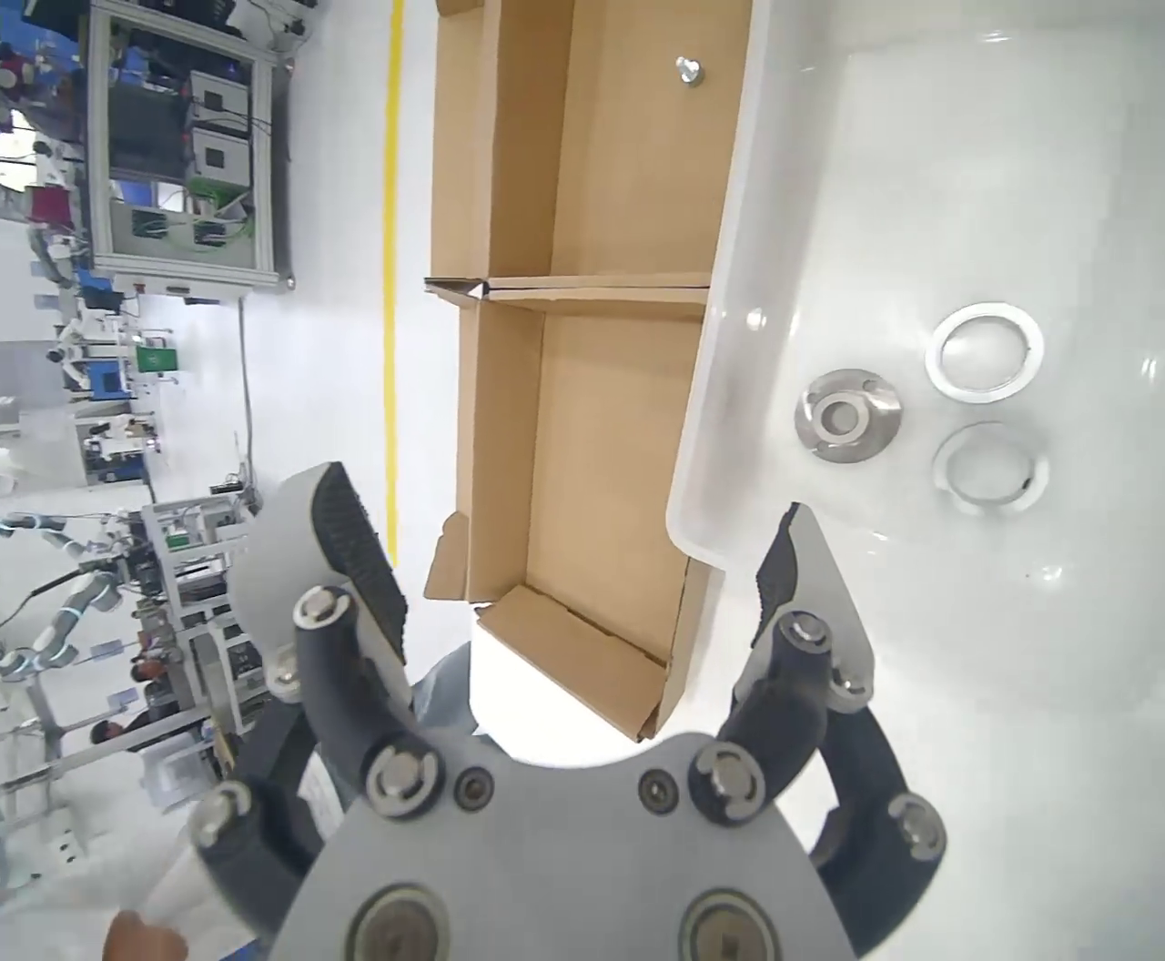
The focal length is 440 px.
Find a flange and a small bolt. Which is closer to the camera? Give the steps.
Flange: at (846, 416), depth: about 24.4 cm
Small bolt: at (688, 69), depth: about 27.0 cm
Depths: 24.4 < 27.0
Closer: flange
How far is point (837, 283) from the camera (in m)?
0.249
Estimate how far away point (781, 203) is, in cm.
23.2
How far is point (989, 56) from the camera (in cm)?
18.2
